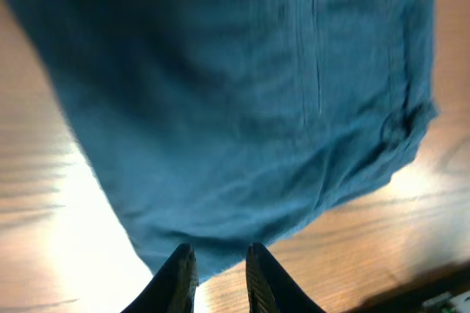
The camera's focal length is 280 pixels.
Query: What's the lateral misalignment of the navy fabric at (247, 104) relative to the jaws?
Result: Right 1.8 centimetres.
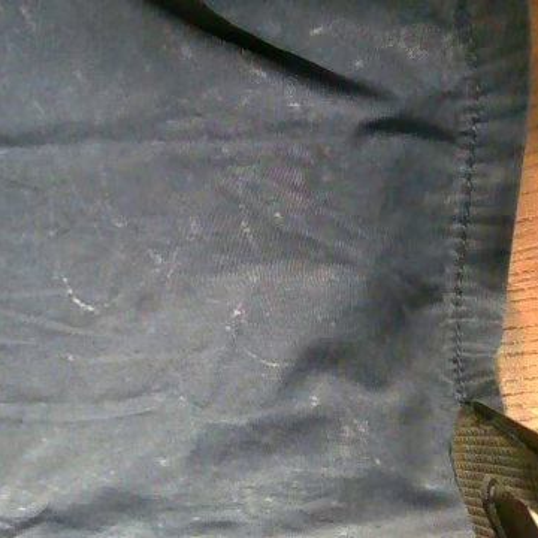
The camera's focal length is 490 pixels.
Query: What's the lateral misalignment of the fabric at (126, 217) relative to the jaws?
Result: Left 2.9 centimetres.
